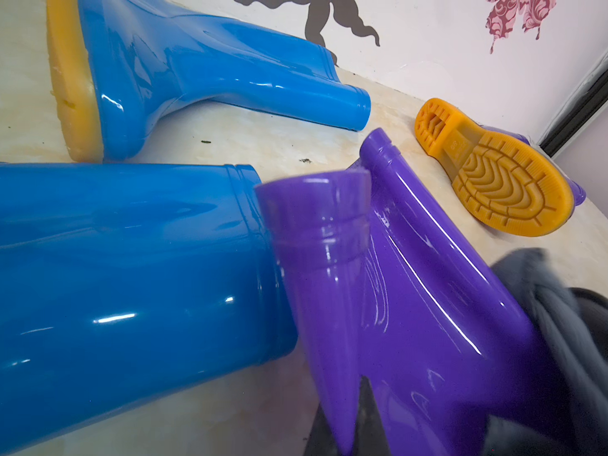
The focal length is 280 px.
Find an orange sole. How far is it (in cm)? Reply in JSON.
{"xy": [511, 188], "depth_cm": 29.2}
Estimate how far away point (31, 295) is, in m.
0.093
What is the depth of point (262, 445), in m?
0.129
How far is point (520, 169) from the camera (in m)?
0.283
